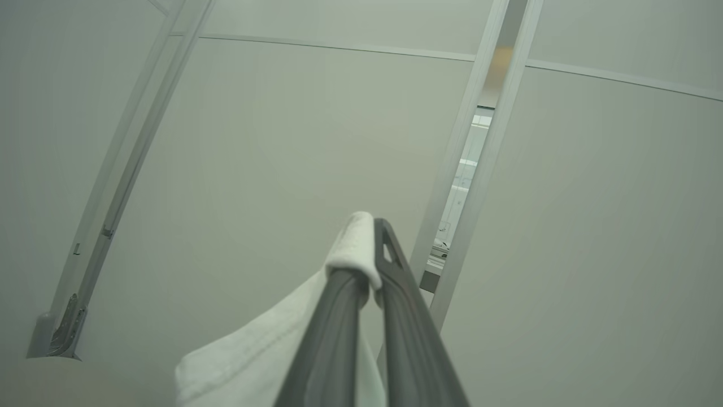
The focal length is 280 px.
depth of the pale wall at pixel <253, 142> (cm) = 85.3
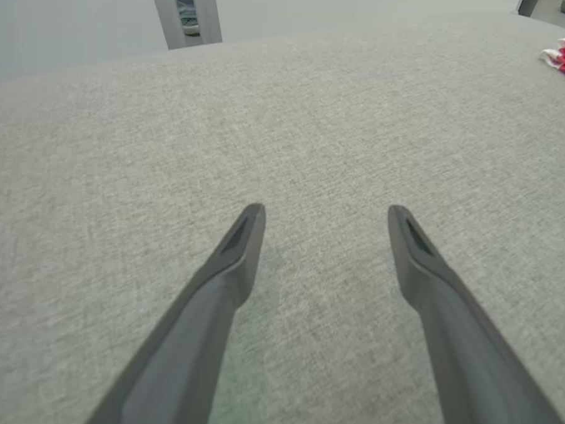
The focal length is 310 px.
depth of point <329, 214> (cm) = 13.0
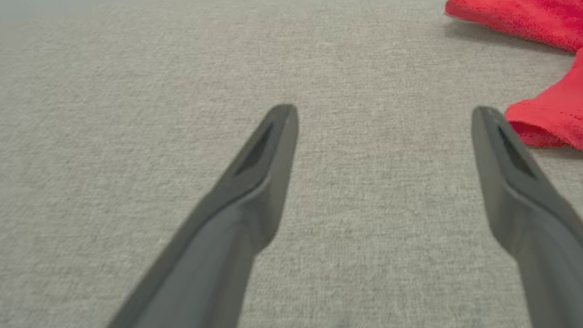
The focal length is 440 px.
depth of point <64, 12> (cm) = 40.1
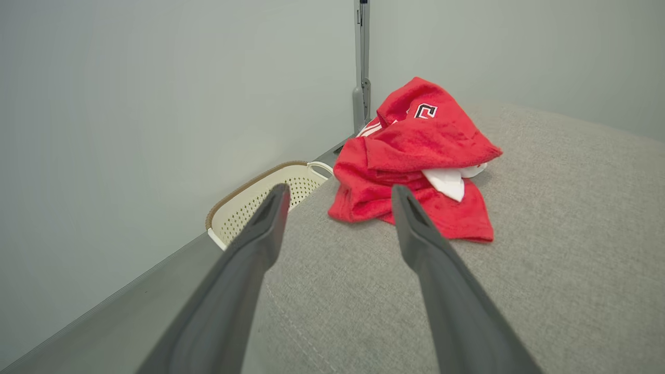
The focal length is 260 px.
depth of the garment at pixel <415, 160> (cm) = 24.4
